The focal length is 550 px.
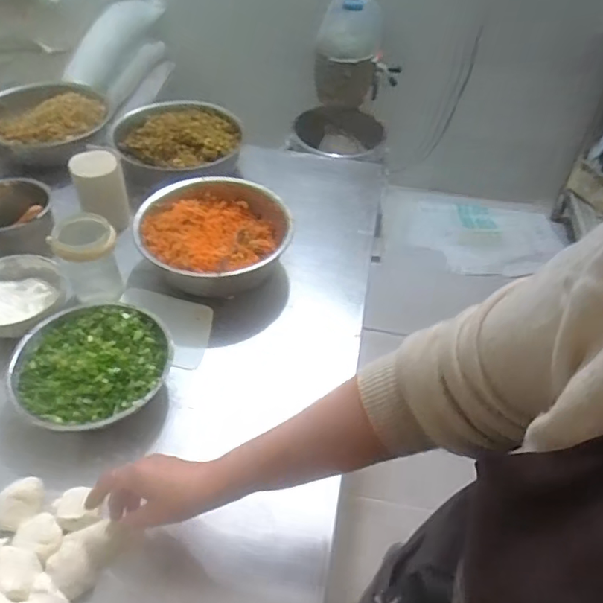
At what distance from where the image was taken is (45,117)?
41.90 inches

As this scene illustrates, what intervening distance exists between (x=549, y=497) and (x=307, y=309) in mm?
651

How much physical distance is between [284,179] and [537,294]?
843mm

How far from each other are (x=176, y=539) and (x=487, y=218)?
77.23 inches

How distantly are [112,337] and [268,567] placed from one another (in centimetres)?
36.2

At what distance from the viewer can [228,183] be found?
964 mm

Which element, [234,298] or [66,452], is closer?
[66,452]

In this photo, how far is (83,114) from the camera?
1.11m

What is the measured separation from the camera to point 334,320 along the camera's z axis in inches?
34.41

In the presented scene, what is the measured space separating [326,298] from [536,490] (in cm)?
65.8

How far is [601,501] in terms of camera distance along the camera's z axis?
232 millimetres

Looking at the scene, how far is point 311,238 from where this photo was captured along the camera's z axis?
0.99 m

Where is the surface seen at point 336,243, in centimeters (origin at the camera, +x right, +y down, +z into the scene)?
(6.4, -10.4, 98.8)

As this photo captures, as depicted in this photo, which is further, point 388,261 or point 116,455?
point 388,261

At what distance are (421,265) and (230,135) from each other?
1.17m

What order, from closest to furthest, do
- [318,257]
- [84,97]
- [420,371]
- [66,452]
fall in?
[420,371]
[66,452]
[318,257]
[84,97]

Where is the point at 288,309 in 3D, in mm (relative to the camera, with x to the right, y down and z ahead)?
(-21, 12, 885)

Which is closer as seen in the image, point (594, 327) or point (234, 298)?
point (594, 327)

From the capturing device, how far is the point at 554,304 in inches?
12.06

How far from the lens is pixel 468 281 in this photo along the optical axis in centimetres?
201.7

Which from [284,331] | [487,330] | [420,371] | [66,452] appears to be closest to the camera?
[487,330]

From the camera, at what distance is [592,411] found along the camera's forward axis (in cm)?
24.4

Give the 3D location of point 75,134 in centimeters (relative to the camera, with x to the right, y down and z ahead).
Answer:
(-43.5, -32.2, 106.0)
